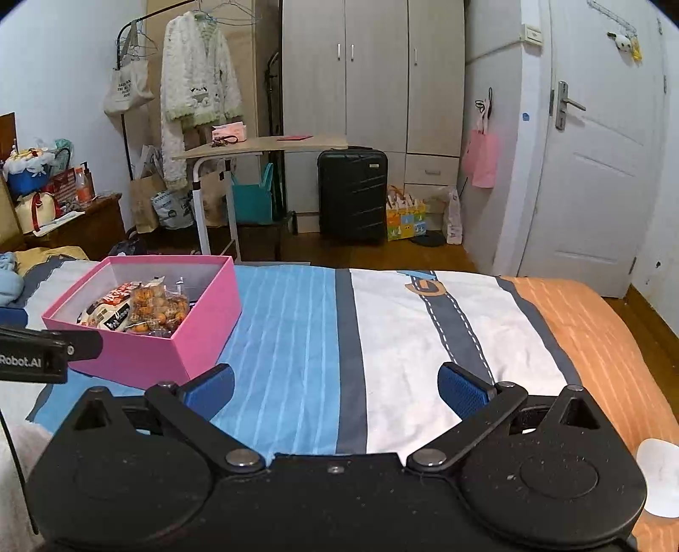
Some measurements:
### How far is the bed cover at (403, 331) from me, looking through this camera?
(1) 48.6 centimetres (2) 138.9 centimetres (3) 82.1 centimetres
(1)

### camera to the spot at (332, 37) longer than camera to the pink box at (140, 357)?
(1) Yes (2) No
(1)

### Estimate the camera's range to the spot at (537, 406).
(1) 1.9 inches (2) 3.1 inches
(2)

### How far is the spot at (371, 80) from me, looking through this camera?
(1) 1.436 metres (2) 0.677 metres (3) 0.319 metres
(1)

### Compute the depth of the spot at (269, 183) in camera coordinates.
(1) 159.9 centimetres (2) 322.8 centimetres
(1)

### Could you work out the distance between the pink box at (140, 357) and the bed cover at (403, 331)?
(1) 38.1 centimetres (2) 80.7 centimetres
(1)

